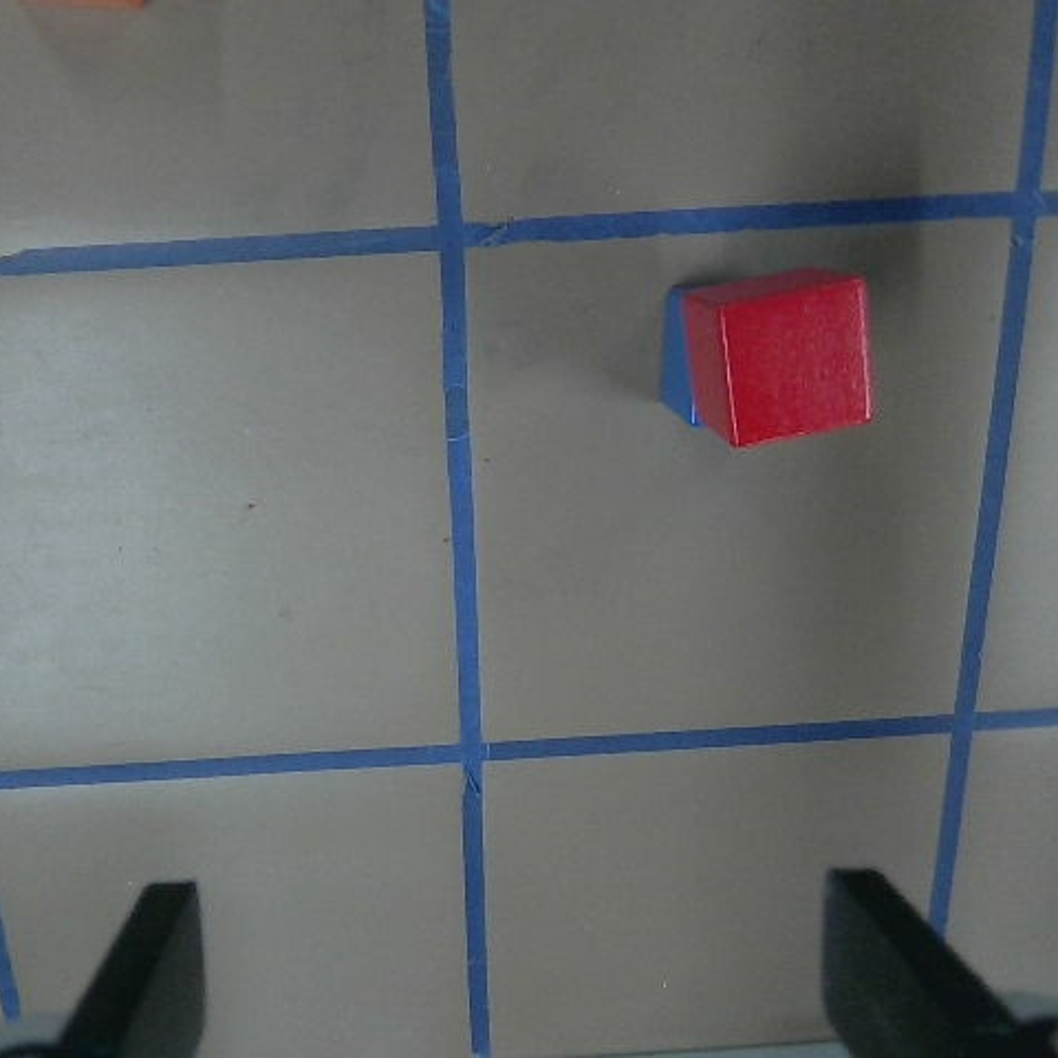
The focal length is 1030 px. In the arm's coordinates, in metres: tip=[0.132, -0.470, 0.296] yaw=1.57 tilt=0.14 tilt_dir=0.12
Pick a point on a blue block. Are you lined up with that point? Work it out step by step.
Blue block: pixel (677, 395)
Going straight down, the gripper lands at: (446, 493)
Offset right in the picture ≈ 0.094 m
Offset up in the picture ≈ 0.045 m
Picture right, in the arm's axes = (cos(yaw), sin(yaw)) = (cos(1.57), sin(1.57)) = (0.001, 1.000)
Picture up, in the arm's axes = (-sin(yaw), cos(yaw)) = (-1.000, 0.001)
Move = offset right × picture right + offset up × picture up = 0.094 × (0.001, 1.000) + 0.045 × (-1.000, 0.001) = (-0.045, 0.094) m
Goal = tip + move = (0.132, -0.470) + (-0.045, 0.094) = (0.087, -0.376) m
Length of the move = √((-0.045)² + 0.094²) = 0.104 m
Lined up (within 0.02 m)? 0.104 ≥ 0.02, so no
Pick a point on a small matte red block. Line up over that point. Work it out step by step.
Small matte red block: pixel (781, 342)
Going straight down, the gripper lands at: (446, 493)
Offset right in the picture ≈ 0.110 m
Offset up in the picture ≈ 0.070 m
Picture right, in the arm's axes = (cos(yaw), sin(yaw)) = (cos(1.57), sin(1.57)) = (0.001, 1.000)
Picture up, in the arm's axes = (-sin(yaw), cos(yaw)) = (-1.000, 0.001)
Move = offset right × picture right + offset up × picture up = 0.110 × (0.001, 1.000) + 0.070 × (-1.000, 0.001) = (-0.070, 0.110) m
Goal = tip + move = (0.132, -0.470) + (-0.070, 0.110) = (0.062, -0.360) m
Length of the move = √((-0.070)² + 0.110²) = 0.130 m
Lined up already (within 0.02 m)? 0.130 ≥ 0.02, so no
